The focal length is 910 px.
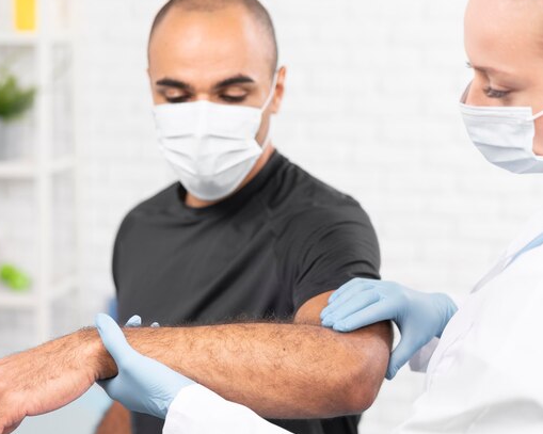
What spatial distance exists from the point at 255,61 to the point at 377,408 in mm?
2067

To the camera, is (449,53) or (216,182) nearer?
(216,182)

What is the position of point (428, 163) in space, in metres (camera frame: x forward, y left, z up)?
(3.24, -0.56, 0.19)

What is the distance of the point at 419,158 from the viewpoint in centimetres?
324

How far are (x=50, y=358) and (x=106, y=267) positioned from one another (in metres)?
2.48

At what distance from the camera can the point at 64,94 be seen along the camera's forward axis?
3.49 m

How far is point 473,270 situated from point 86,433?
169cm

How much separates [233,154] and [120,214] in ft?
6.48

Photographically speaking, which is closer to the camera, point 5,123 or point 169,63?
point 169,63

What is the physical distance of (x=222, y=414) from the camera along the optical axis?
1.04 m

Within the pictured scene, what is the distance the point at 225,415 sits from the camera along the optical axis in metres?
1.04

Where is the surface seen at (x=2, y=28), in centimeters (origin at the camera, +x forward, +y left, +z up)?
(347, 103, 72)

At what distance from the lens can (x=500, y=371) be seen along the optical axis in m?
0.87

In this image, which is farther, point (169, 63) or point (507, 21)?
point (169, 63)

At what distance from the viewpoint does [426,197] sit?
3257 mm

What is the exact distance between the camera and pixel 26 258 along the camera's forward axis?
3.62 metres

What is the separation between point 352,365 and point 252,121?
566mm

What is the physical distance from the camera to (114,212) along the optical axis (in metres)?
3.53

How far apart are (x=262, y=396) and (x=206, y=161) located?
0.55 meters

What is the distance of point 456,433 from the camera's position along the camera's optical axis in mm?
908

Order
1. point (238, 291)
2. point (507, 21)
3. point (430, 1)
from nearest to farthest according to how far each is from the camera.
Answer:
point (507, 21), point (238, 291), point (430, 1)

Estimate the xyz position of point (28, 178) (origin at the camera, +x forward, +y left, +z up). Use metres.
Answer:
(3.55, 0.95, 0.15)

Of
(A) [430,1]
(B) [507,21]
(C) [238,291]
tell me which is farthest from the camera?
(A) [430,1]
